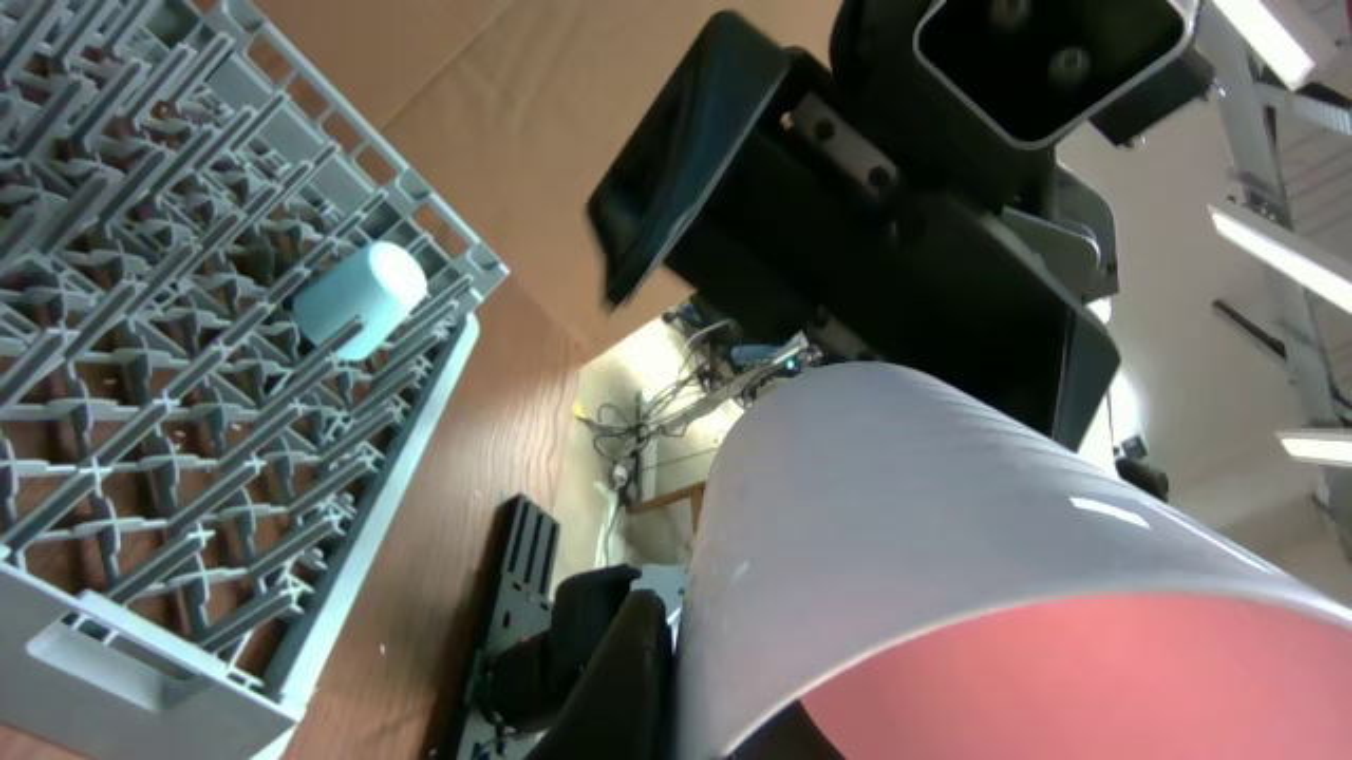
**Using a camera-centered coordinate system with x right, y down, z forward, where is the light-blue cup, in mm?**
(-238, -72, 528)

